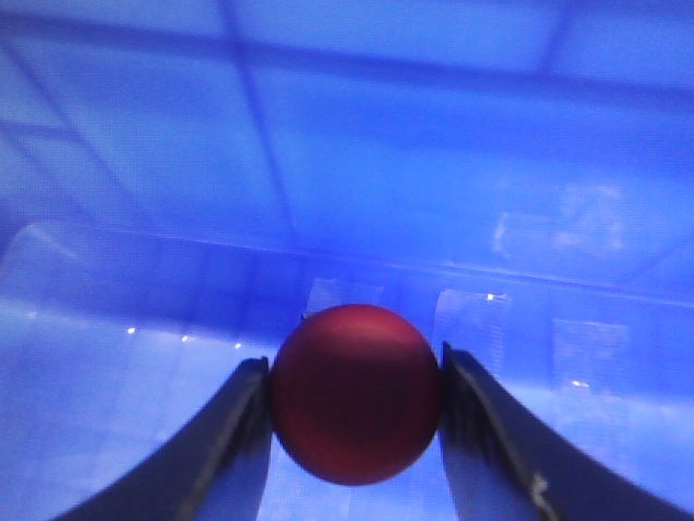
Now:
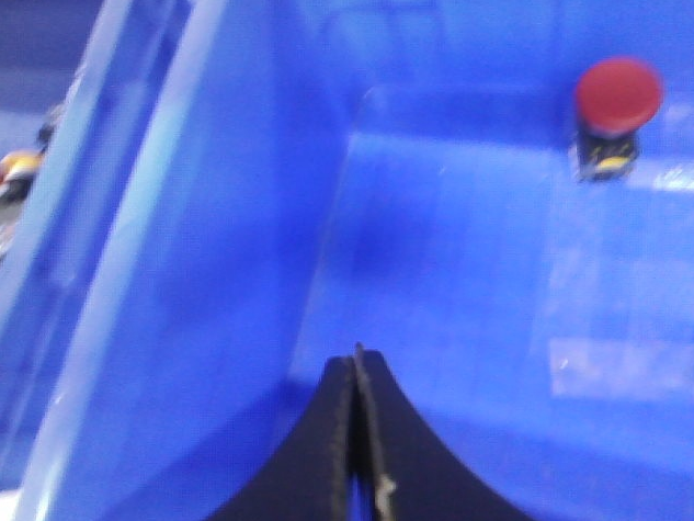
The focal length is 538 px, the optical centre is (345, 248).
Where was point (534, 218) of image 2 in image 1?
hidden
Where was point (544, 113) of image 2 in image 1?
[283, 287]
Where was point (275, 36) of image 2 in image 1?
out of view
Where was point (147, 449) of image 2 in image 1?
out of view
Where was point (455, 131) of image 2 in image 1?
[154, 304]
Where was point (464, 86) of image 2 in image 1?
[173, 235]
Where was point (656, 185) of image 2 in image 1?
hidden
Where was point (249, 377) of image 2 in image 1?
out of view
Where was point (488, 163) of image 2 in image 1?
[198, 363]
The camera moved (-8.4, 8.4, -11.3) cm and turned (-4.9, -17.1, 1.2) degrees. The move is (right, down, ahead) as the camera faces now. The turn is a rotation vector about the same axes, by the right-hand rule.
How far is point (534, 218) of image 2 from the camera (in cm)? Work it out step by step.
Match in image 1: hidden, so can't triangulate
Depth by eye ~ 33.2 cm
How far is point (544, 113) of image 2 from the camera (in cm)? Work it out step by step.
Match in image 1: (283, 287)
Lens distortion: small
Corrected for the turn = (283, 287) rotated by (4.9, 17.1, -1.2) degrees = (445, 240)
Disparity in y = 240 - 113 = 127 px
Pixels from centre = 240 - 248 = -8 px
Depth = (focal length * move down - pixels from centre * move ahead) / disparity = (538 * 8.4 - (-8) * (-11.3)) / 127 = (4519.2 - 90.4) / 127 = 4428.8 / 127 = 34.9 cm
